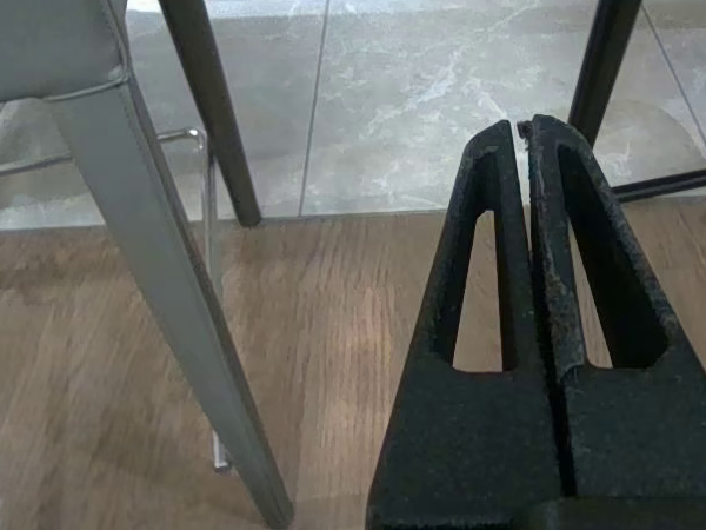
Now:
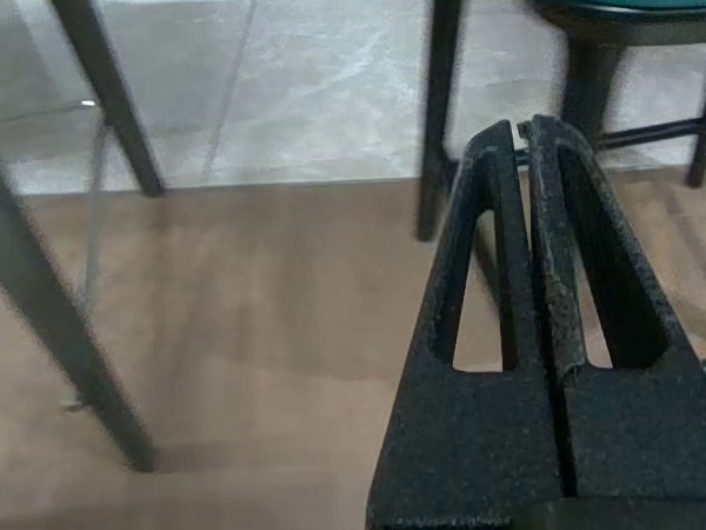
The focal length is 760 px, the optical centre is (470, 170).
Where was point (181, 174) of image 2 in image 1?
[276, 203]
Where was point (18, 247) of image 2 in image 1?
[202, 311]
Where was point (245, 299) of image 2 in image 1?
[361, 338]
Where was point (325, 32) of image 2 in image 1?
[405, 49]
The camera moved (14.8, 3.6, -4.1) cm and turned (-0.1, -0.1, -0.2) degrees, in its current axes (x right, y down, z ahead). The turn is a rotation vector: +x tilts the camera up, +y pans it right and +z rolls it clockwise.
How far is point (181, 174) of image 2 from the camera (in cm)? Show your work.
Match in image 1: (276, 203)
Lens distortion: small
Corrected for the turn = (276, 203) rotated by (0.1, 0.1, 0.2) degrees = (277, 201)
Parallax in x = 277 - 181 = 96 px
Pixels from centre = 277 - 470 = -193 px
Depth = (focal length * move right - pixels from centre * move ahead) / parallax = (760 * 14.8 - (-193) * (-4.1)) / 96 = (11248 - 791.3) / 96 = 10456.7 / 96 = 108.9 cm
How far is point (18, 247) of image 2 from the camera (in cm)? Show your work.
Match in image 1: (202, 311)
Lens distortion: small
Corrected for the turn = (202, 311) rotated by (0.1, 0.1, 0.2) degrees = (203, 309)
Parallax in x = 203 - 18 = 185 px
Pixels from centre = 203 - 470 = -267 px
Depth = (focal length * move right - pixels from centre * move ahead) / parallax = (760 * 14.8 - (-267) * (-4.1)) / 185 = (11248 - 1094.7) / 185 = 10153.3 / 185 = 54.9 cm
